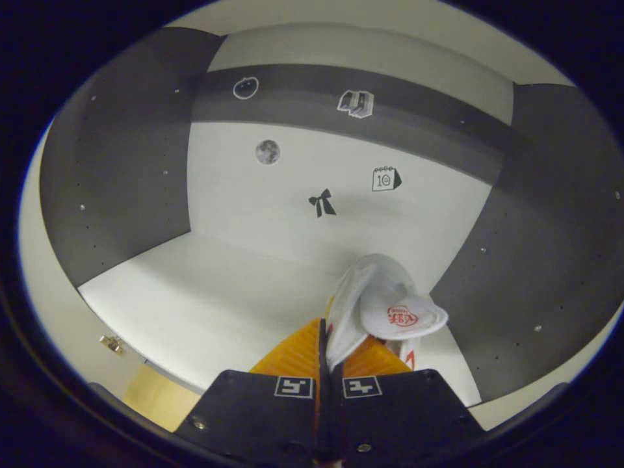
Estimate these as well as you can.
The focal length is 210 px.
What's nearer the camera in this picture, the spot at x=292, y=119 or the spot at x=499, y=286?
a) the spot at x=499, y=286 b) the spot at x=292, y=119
a)
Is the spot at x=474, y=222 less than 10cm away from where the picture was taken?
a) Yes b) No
b)
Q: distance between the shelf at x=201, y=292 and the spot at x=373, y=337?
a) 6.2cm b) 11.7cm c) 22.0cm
c)
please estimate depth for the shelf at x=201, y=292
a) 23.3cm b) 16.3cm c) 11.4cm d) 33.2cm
a)
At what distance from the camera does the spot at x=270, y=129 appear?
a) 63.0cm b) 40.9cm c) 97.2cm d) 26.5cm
d)
